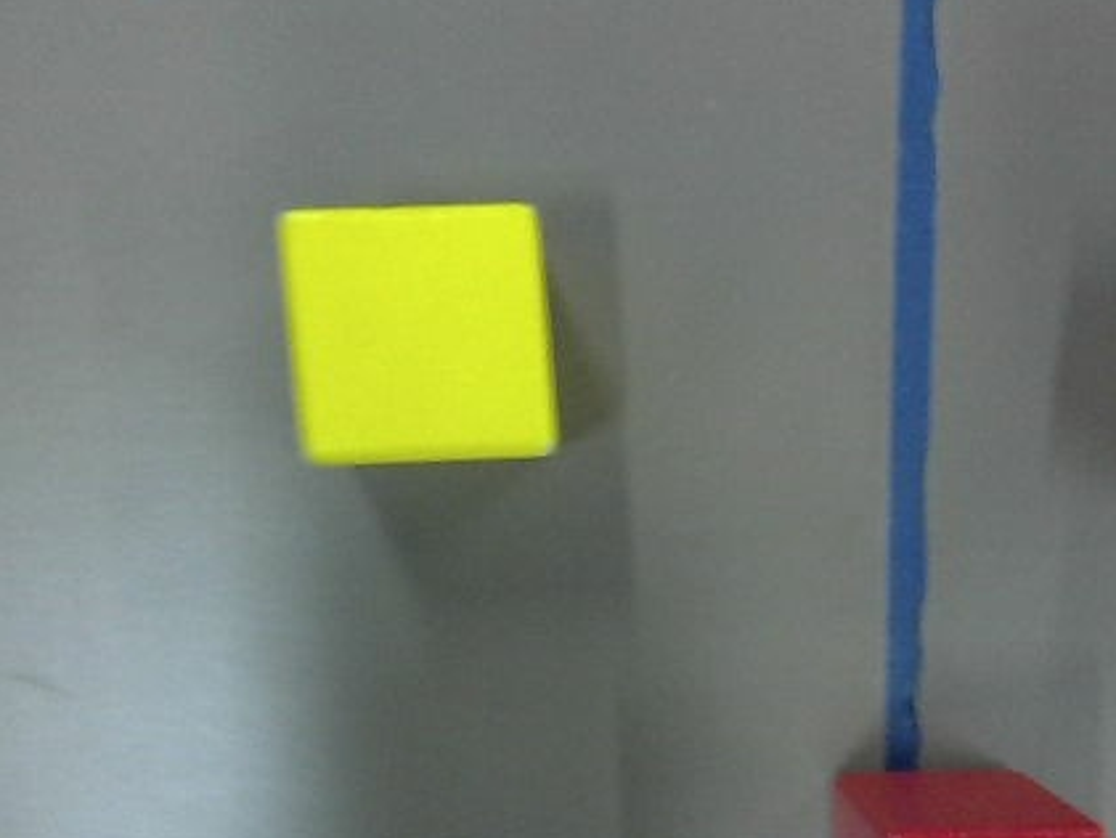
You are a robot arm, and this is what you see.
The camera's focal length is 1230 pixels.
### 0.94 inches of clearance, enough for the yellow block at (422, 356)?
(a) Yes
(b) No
(b)

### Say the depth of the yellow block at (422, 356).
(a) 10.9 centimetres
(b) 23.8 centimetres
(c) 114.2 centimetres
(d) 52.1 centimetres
(b)

